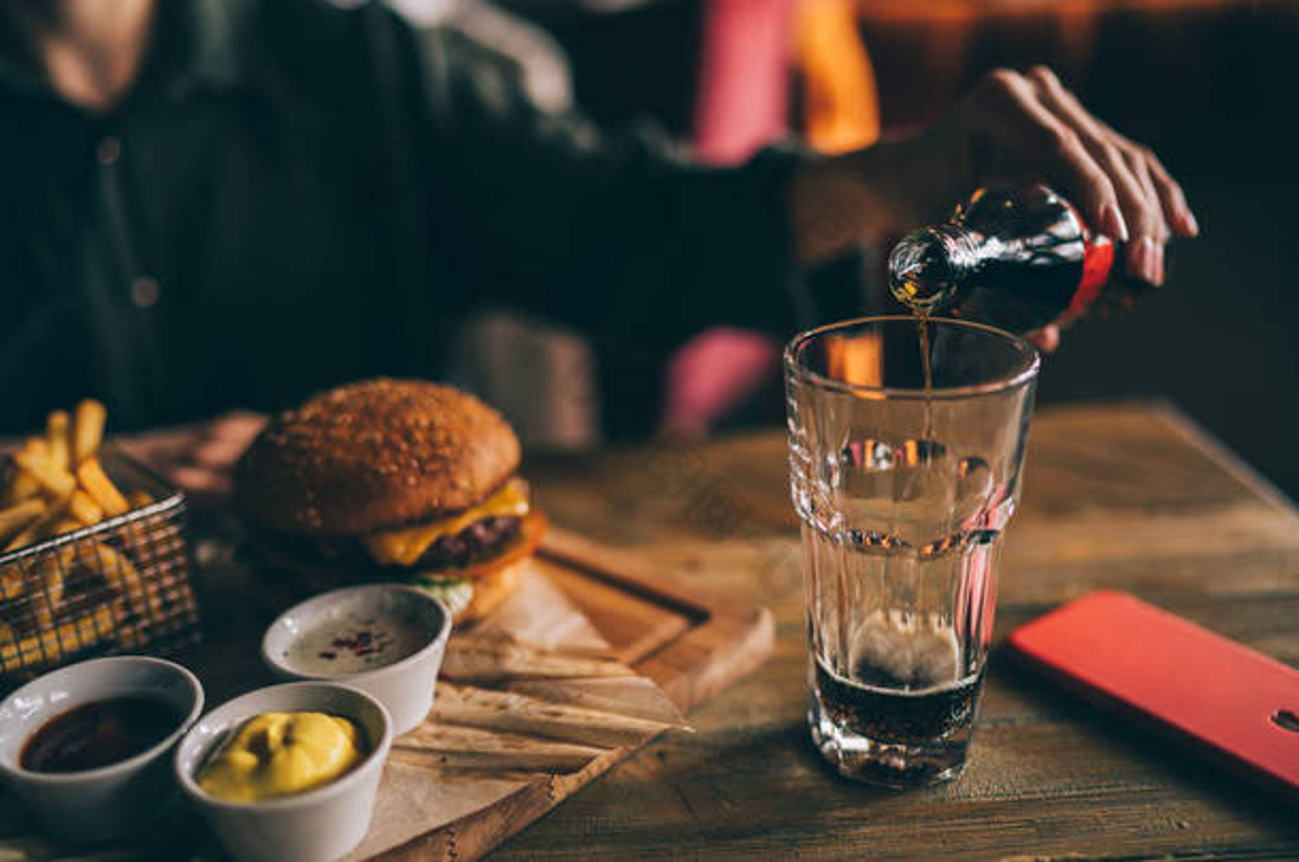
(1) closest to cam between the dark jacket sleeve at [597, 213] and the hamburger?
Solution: The hamburger
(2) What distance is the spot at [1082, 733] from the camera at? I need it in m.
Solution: ~0.414 metres
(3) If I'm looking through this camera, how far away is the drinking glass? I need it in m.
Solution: ~0.395 metres
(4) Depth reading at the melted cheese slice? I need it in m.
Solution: ~0.488 metres
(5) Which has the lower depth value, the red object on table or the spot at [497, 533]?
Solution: The red object on table
